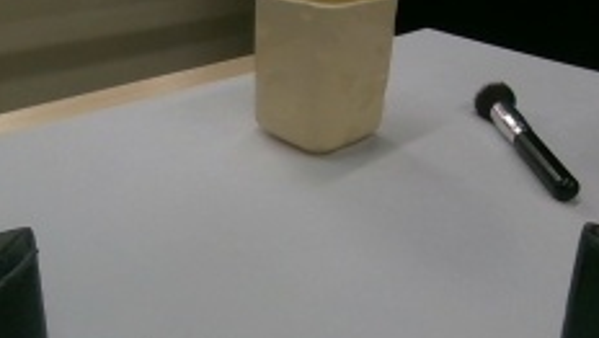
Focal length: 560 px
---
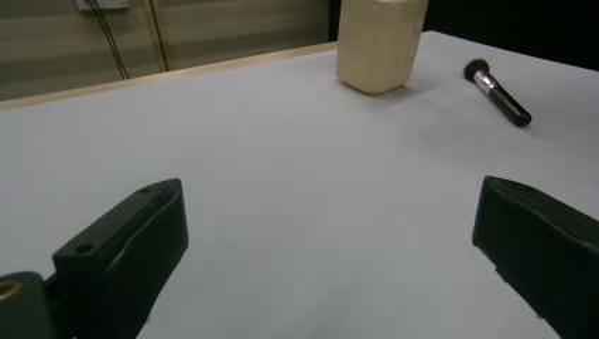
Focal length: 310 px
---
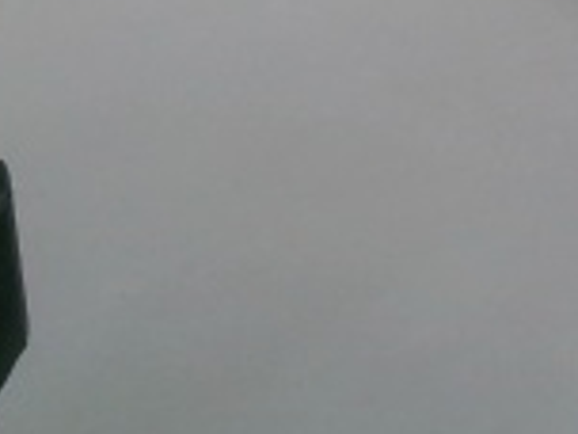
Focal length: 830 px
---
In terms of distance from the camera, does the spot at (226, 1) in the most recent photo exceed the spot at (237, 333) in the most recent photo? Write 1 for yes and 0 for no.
1

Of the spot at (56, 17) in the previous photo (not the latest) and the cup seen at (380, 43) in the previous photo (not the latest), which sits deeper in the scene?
The spot at (56, 17) in the previous photo (not the latest).

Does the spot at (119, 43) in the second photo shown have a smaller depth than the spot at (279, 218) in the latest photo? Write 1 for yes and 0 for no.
0

